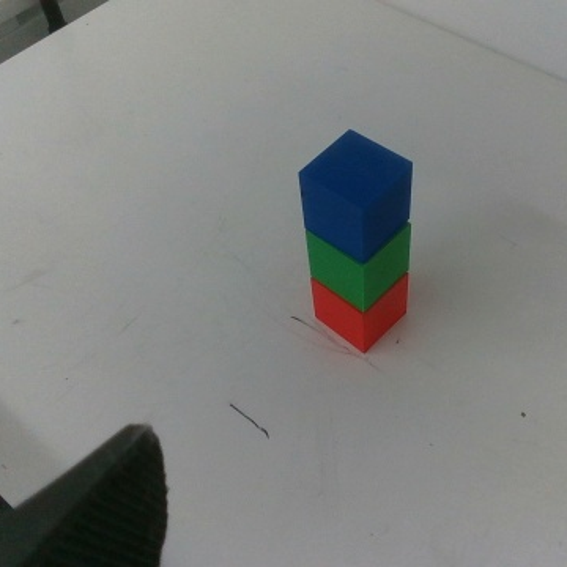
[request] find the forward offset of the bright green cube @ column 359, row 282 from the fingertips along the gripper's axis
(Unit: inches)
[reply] Around 12.9 inches to go.
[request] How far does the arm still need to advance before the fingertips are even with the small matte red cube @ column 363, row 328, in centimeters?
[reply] 35.7 centimeters more.
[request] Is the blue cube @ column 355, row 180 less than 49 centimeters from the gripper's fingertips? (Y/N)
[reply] Y
